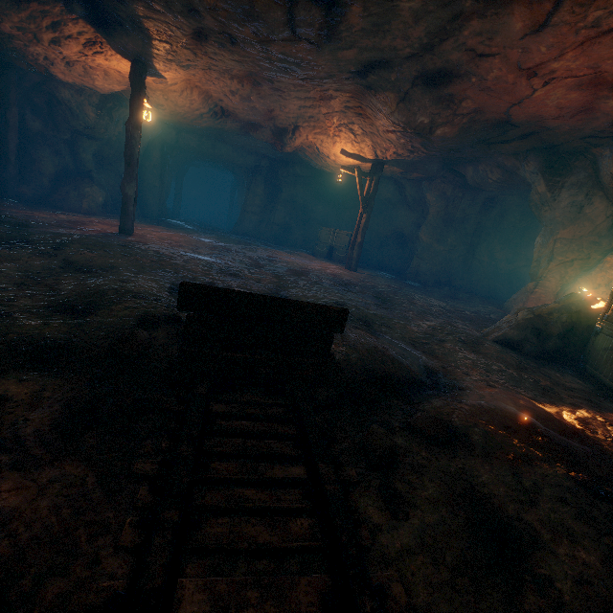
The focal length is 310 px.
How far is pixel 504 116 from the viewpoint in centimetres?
739

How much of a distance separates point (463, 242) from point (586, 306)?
10531 mm

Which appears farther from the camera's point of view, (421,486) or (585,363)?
(585,363)

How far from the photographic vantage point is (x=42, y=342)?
2385mm

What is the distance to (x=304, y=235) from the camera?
21.0 m

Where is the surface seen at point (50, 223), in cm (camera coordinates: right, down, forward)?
(-693, -224, 829)

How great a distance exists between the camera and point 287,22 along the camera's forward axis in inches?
203

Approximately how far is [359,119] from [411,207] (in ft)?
26.3

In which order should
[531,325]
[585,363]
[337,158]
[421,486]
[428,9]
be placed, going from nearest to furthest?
[421,486]
[428,9]
[585,363]
[531,325]
[337,158]

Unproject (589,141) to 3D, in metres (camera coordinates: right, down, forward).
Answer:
(7.46, -4.35, 8.08)

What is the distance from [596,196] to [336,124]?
8.36 meters

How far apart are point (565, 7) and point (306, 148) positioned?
11532mm

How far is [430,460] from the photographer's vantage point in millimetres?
2086

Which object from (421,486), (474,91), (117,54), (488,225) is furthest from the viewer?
(488,225)

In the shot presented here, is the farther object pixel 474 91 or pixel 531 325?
pixel 474 91

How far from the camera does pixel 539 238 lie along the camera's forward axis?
33.8 feet

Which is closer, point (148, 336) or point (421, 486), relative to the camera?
point (421, 486)

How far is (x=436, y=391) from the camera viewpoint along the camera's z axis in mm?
3143

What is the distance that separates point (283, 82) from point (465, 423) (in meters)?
10.6

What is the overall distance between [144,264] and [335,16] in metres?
5.41

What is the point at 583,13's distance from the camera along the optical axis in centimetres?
405

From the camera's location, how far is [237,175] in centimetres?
2233

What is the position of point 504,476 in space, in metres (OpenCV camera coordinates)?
(1.27, 1.09, 1.97)
